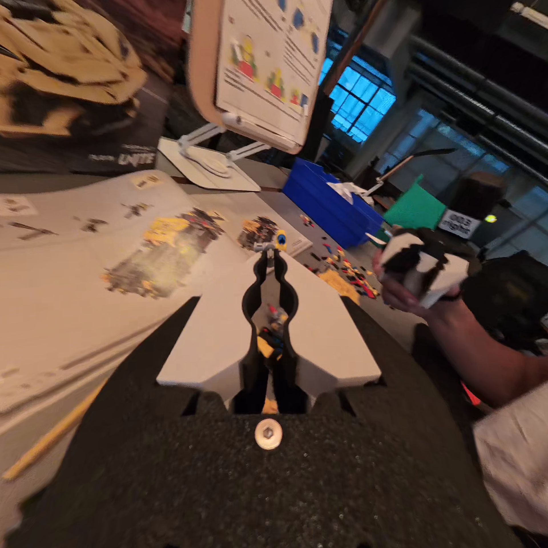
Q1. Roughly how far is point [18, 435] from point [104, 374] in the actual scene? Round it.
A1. 2 inches.

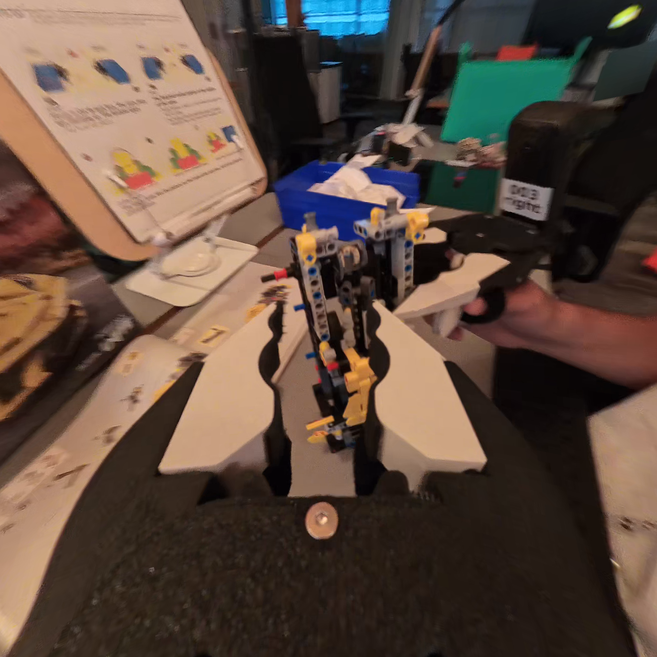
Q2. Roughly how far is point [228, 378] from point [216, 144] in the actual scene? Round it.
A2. 20 inches.

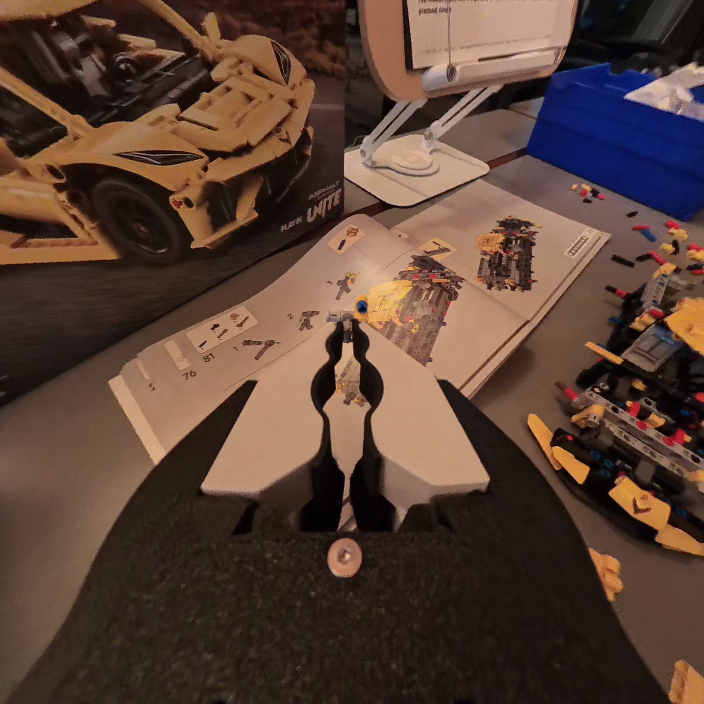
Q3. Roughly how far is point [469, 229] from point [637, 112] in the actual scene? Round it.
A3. 12 inches.

